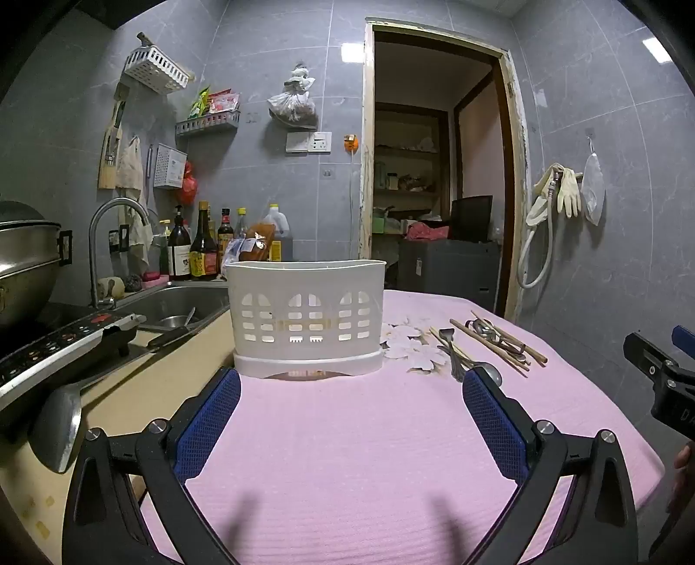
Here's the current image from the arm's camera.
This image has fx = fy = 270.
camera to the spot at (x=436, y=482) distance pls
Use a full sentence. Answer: In this image, the depth of the spot at (x=436, y=482) is roughly 0.15 m.
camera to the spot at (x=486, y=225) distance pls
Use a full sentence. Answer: In this image, the depth of the spot at (x=486, y=225) is roughly 1.38 m.
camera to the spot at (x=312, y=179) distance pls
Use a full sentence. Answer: In this image, the depth of the spot at (x=312, y=179) is roughly 0.92 m.
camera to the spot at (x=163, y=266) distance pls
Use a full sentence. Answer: In this image, the depth of the spot at (x=163, y=266) is roughly 0.80 m.
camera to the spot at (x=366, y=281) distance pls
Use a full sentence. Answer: In this image, the depth of the spot at (x=366, y=281) is roughly 0.29 m.
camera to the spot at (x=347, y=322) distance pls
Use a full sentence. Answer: In this image, the depth of the spot at (x=347, y=322) is roughly 0.29 m.
